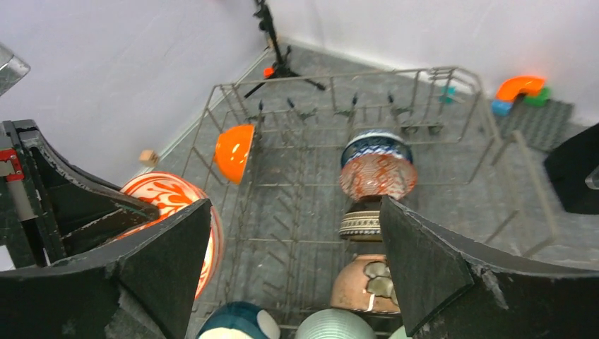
**Question:** For this photo, is the tan bowl @ 362,293 or the orange bowl @ 234,143 closer to the camera?
**Answer:** tan bowl

**Question:** Need to know how long the orange bowl @ 234,143 is before moving on. [metres] Digits only.
**Answer:** 0.098

